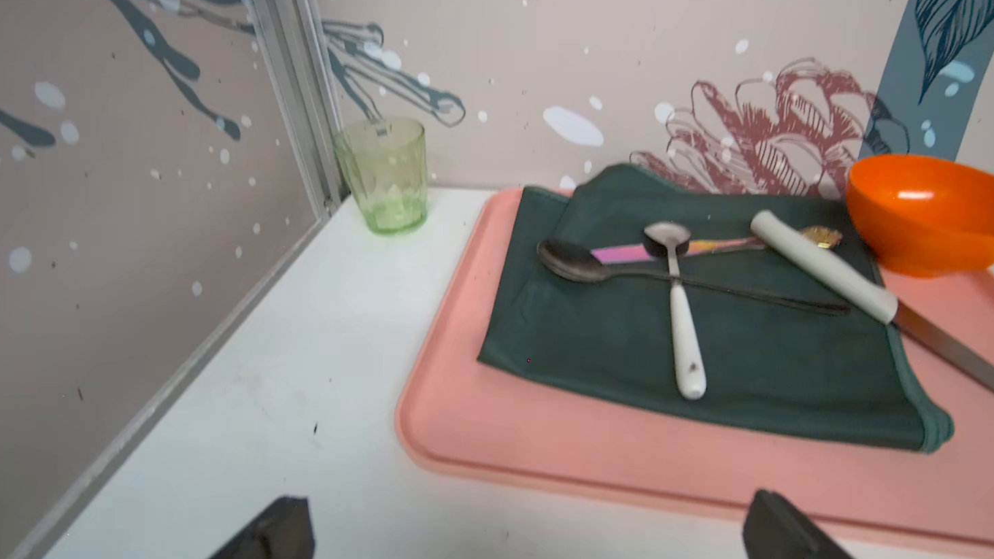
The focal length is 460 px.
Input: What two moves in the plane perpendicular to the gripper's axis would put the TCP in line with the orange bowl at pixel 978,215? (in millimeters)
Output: right by 328 millimeters, down by 40 millimeters
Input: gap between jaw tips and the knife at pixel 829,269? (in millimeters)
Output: roughly 312 millimeters
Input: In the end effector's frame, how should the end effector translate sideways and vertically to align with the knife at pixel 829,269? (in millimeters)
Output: right by 211 millimeters, down by 67 millimeters
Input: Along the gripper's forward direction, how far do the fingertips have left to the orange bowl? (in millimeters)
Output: roughly 246 millimeters
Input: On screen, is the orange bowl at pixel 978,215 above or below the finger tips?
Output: above
